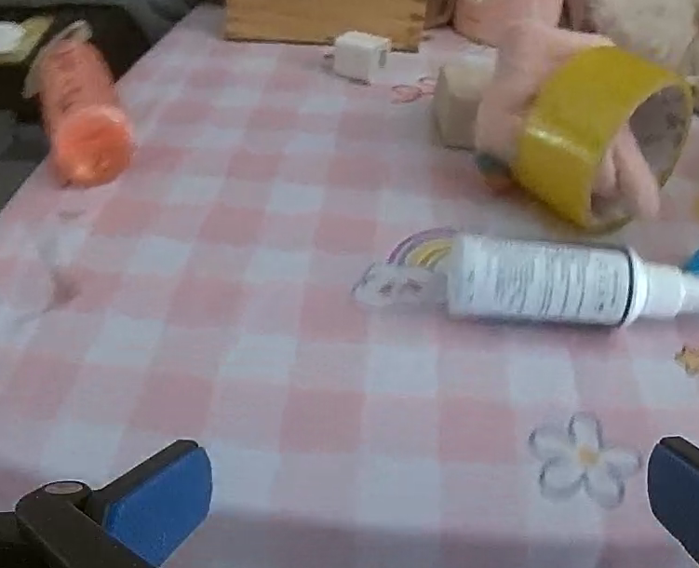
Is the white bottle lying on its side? Yes, the white bottle is lying on its side.
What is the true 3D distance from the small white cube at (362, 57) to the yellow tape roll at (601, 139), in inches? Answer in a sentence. That's roughly 7.6 inches.
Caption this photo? Assorted items on a checked tablecloth
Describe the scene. A table with a checked cloth holds a white bottle lying on its side, a yellow ring-shaped object like a tape roll, an orange tube-like item and a few small blocks. Part of a wooden object is at the back, and two blue-padded gripper fingers show at the bottom edge.
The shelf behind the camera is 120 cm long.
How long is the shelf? 120 cm
